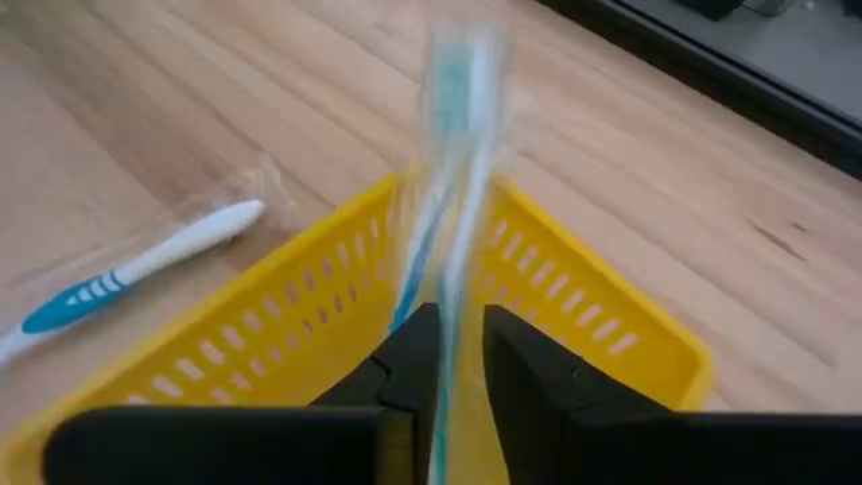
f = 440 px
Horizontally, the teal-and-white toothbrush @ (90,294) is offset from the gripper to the left.
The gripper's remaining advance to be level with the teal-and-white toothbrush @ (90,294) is 5 cm.
